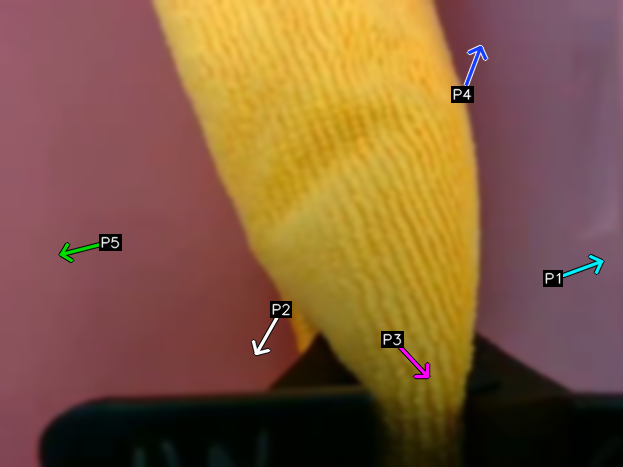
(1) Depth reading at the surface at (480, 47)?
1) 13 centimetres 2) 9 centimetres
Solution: 1)
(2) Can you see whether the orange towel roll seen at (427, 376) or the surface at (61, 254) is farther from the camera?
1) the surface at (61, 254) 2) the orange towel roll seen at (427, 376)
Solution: 1)
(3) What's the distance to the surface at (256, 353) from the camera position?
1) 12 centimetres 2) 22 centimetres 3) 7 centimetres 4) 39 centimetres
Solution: 1)
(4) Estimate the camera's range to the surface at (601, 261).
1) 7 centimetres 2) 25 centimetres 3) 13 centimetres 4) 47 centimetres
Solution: 3)
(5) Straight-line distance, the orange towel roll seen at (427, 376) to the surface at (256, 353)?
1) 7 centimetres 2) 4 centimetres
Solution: 1)
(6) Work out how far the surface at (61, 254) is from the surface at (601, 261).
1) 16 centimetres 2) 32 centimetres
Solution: 1)
